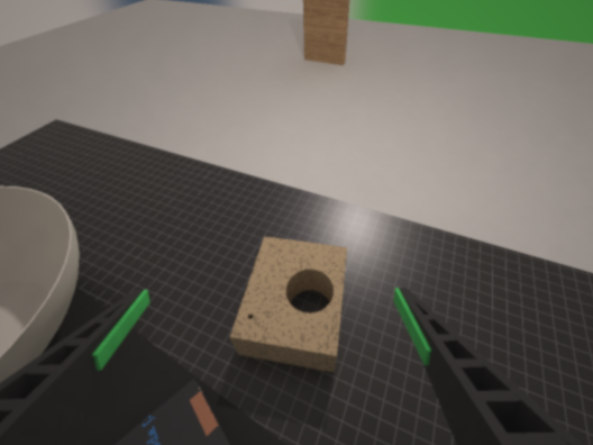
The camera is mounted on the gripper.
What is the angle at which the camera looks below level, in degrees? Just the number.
49
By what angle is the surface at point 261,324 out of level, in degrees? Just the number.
0
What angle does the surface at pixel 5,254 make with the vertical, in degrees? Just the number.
45
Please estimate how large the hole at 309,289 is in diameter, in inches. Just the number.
1.6
